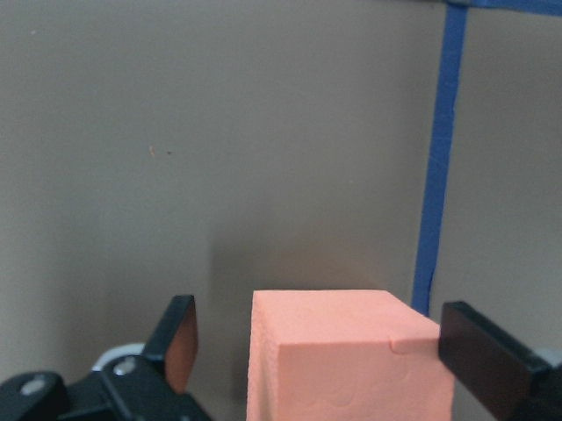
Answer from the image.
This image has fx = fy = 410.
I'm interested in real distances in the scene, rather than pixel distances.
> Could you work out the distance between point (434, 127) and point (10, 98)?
around 195 millimetres
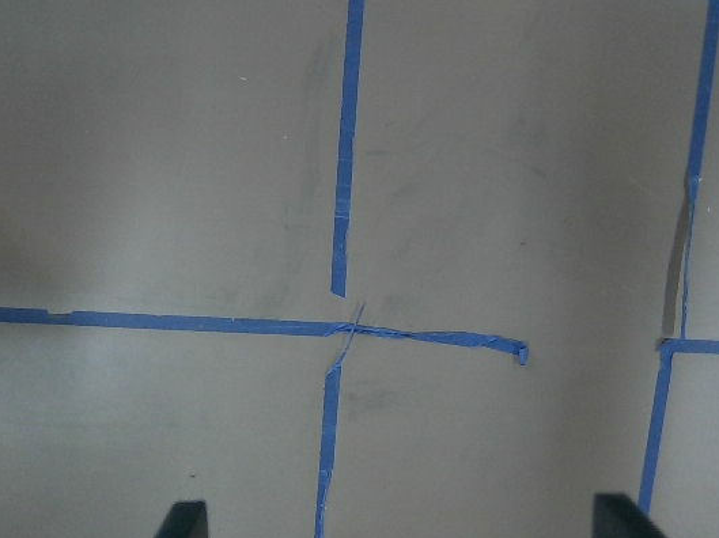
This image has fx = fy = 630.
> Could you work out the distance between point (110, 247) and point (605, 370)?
around 354 millimetres
